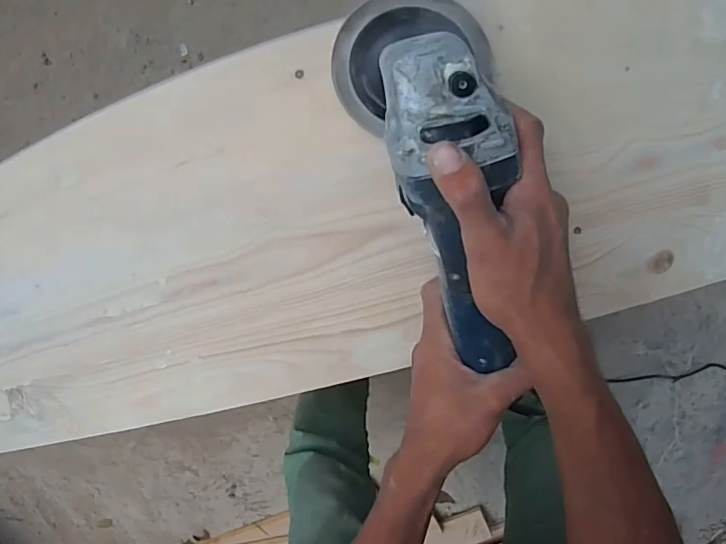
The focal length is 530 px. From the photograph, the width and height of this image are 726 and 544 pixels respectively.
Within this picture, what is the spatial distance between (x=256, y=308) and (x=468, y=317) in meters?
0.190

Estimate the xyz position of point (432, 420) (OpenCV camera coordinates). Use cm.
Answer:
(4.8, 9.9, 34.9)

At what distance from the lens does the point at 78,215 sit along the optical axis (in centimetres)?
39.7

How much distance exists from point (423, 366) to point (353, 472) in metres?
0.280

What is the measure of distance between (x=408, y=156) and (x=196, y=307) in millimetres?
250

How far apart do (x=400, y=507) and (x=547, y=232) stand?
206 millimetres

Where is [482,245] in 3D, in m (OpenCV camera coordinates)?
(0.063, -0.014, 0.274)

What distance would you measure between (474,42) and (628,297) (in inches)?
11.01

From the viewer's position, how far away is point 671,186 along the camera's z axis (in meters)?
0.415

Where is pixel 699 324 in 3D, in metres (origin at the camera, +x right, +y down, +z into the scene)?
(0.784, 0.098, 1.051)

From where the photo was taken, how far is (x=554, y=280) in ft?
0.930

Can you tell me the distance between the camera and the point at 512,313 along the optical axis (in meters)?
0.286

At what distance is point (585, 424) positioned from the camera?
278mm

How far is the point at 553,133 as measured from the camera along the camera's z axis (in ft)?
1.269

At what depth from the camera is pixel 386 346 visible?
1.562 ft

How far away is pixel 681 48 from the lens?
35.4cm

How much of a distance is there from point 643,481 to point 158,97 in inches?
16.87

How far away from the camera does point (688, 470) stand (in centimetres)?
126.3
